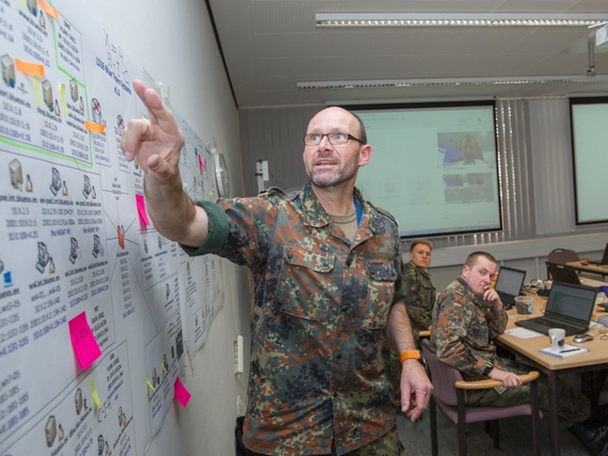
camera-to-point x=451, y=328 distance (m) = 2.01
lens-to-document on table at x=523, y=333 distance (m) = 2.25
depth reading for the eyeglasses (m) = 1.32
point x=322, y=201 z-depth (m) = 1.32
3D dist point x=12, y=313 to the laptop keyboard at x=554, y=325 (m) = 2.27
